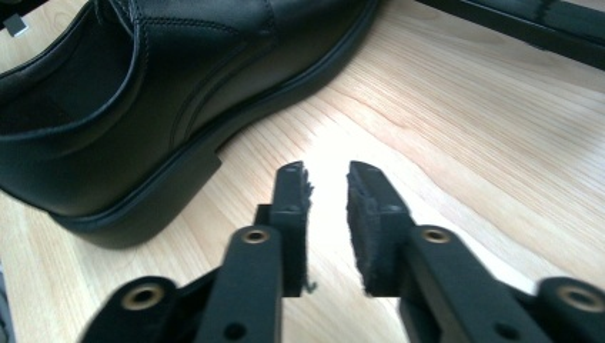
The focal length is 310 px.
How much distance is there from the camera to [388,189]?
8.6 cm

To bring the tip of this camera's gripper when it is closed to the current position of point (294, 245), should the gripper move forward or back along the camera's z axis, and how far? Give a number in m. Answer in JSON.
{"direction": "back", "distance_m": 0.033}

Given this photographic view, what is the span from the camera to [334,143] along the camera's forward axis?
0.196m

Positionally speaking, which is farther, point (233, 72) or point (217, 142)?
point (217, 142)

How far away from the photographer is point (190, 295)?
6.5 cm

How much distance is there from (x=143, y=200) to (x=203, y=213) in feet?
0.120

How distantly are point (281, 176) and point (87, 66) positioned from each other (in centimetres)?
13.5

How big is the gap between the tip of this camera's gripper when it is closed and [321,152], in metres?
0.086

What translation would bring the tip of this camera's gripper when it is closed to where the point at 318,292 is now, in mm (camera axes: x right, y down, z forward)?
(0, 52, 44)

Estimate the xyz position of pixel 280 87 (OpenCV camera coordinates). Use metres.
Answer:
(-0.013, -0.055, 0.202)

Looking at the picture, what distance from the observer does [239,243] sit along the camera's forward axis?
0.071m

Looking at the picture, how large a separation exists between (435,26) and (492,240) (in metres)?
0.159

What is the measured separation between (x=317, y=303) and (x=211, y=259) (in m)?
0.066

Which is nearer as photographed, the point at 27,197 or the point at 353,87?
the point at 27,197

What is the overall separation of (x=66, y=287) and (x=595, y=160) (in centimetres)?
30.7

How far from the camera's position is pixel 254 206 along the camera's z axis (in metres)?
0.188

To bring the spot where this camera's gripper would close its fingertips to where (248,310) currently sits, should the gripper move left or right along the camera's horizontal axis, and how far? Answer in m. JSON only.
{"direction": "left", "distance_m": 0.018}

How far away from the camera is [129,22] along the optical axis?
131 millimetres

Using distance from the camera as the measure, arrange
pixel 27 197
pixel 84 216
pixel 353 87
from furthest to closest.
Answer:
pixel 353 87 > pixel 84 216 > pixel 27 197

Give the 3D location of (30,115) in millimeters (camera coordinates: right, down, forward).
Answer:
(-135, -28, 153)

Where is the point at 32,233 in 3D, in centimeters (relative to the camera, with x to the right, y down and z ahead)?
(-19.2, 4.4, 21.9)

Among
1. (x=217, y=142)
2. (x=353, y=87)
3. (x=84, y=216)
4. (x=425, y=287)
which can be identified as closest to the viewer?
(x=425, y=287)

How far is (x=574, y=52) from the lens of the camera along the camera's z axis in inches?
7.24

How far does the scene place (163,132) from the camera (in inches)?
6.24

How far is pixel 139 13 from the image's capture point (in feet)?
0.424

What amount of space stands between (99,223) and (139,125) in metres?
0.061

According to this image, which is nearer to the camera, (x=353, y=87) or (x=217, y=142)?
(x=217, y=142)
